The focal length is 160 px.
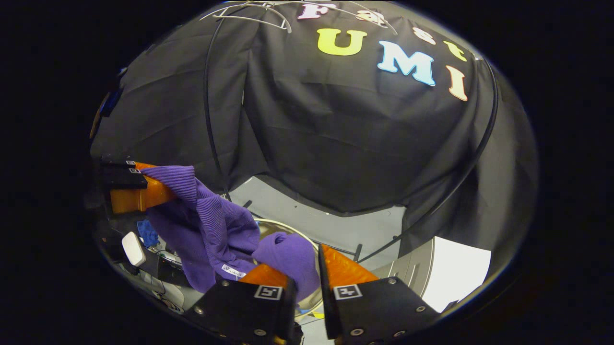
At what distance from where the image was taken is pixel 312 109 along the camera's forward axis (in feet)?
2.501

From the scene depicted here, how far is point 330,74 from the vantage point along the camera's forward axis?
645 millimetres

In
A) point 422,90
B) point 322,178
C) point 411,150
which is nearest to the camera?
point 422,90

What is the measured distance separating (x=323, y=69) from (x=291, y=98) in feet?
0.875

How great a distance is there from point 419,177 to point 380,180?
312 mm

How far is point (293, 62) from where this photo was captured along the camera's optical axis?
0.643m

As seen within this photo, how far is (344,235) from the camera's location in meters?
1.089

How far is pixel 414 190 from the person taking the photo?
3.144ft

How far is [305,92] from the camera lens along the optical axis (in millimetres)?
735

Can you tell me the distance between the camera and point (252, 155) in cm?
104.5

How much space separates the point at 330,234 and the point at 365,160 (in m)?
0.676

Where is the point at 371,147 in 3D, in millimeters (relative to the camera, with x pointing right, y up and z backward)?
(358, 180, -796)

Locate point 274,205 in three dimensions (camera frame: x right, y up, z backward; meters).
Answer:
(-0.293, -0.294, -1.300)

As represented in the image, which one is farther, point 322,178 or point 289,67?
point 322,178

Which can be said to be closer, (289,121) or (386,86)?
(386,86)

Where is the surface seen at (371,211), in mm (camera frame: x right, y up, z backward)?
(510, -325, -1145)

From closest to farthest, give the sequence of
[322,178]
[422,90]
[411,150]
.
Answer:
[422,90] < [411,150] < [322,178]

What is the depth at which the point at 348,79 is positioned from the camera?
0.633m

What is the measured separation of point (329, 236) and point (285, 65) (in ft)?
4.432

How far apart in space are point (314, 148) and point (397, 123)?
50.8 cm

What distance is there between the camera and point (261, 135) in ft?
3.192

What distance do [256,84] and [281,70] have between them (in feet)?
0.650
